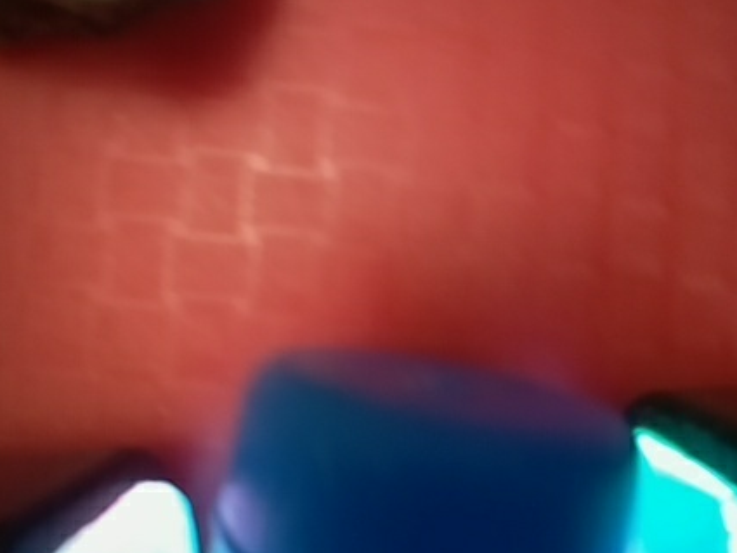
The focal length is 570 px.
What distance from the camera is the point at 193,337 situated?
0.066m

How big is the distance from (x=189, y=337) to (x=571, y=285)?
45mm

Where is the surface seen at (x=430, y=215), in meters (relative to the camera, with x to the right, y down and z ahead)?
(0.007, -0.007, 0.066)

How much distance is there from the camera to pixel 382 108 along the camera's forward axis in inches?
2.60

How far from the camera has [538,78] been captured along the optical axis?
66mm

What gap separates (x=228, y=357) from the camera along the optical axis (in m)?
0.066

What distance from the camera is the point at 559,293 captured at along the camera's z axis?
66 millimetres

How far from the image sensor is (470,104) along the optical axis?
0.066 meters

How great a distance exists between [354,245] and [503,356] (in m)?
0.022

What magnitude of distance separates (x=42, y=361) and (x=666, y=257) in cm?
7.4

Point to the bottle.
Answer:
(411, 522)

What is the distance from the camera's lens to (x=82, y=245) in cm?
6.5

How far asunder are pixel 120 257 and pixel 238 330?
16 mm

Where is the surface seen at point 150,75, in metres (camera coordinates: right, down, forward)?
(-0.025, -0.023, 0.066)

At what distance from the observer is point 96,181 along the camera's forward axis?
0.065 meters
